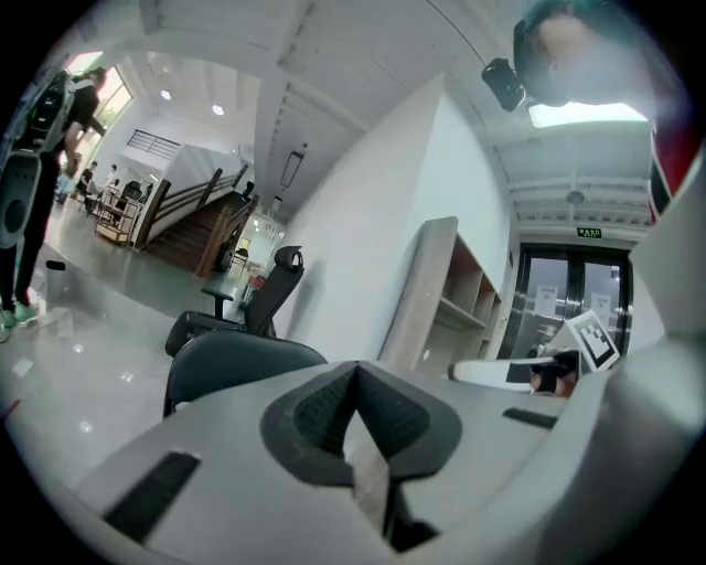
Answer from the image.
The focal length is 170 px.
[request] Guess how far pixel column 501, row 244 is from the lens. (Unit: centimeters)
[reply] Approximately 119.0 cm.
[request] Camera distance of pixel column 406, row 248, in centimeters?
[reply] Its depth is about 52.8 cm.
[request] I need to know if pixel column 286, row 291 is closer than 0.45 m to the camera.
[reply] no
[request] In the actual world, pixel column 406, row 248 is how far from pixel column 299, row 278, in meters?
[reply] Roughly 0.579 m in a straight line.
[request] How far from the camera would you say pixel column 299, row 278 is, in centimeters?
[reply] It's 86.1 cm away.
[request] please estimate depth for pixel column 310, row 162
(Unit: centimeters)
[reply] 253.3 cm, roughly.
